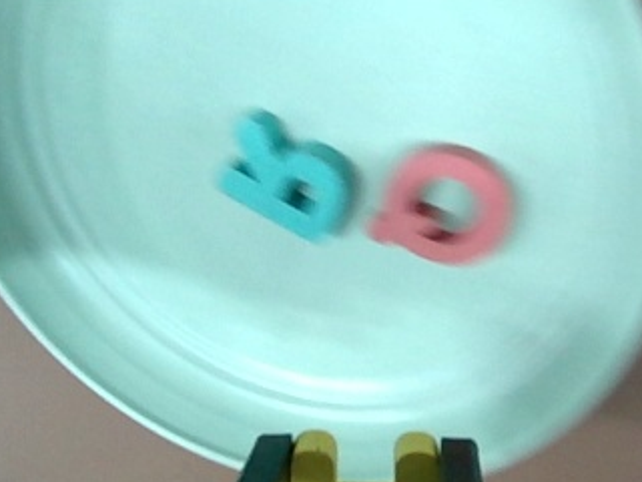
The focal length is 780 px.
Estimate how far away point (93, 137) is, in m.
0.226
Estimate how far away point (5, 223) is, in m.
0.230
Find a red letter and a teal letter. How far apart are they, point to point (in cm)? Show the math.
Red letter: at (448, 203), depth ≈ 20.5 cm
Teal letter: at (287, 177), depth ≈ 20.7 cm
Gap across the image ≈ 4.3 cm
Depth gap = 20.7 - 20.5 = 0.2 cm
Total distance = sqrt(gap across the image^2 + depth gap^2) = sqrt(4.3^2 + 0.2^2) = 4.3 cm
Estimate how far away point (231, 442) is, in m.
0.242
